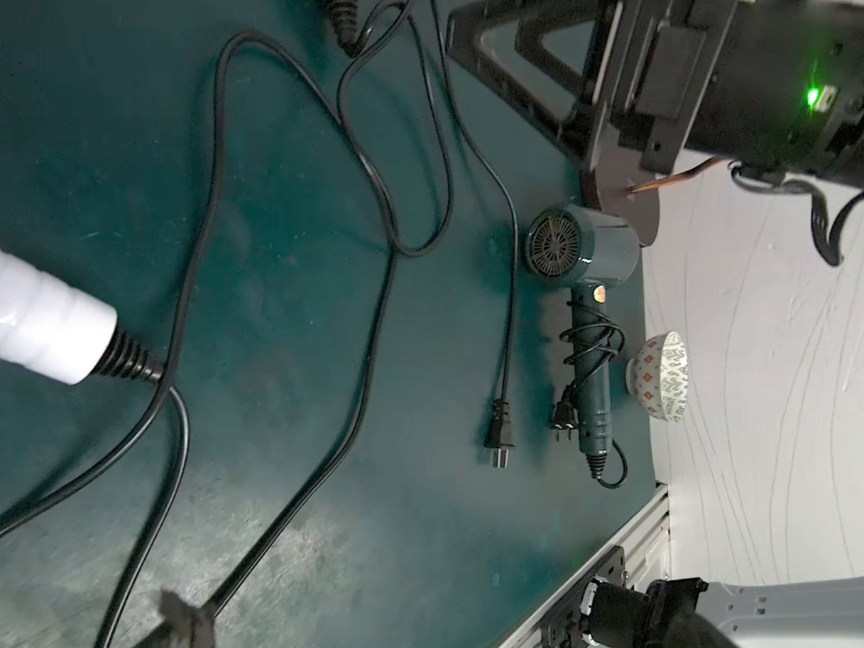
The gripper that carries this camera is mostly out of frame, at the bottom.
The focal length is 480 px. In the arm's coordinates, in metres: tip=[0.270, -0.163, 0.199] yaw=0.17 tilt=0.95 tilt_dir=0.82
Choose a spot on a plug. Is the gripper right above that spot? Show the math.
Plug: at (498, 435)
Going straight down, the gripper lands at: (134, 498)
Gap right in the picture: about 0.277 m
Gap up in the picture: about 0.011 m
Picture right, in the arm's axes = (cos(yaw), sin(yaw)) = (cos(0.17), sin(0.17)) = (0.986, 0.169)
Picture up, in the arm's axes = (-sin(yaw), cos(yaw)) = (-0.169, 0.986)
Move = gap right * picture right + gap up * picture up = 0.277 * (0.986, 0.169) + 0.011 * (-0.169, 0.986) = (0.271, 0.058) m
New position = tip + move = (0.270, -0.163) + (0.271, 0.058) = (0.541, -0.105) m
Distance to move = sqrt(0.271^2 + 0.058^2) = 0.277 m
Lined up (within 0.02 m)? 0.277 >= 0.02, so no
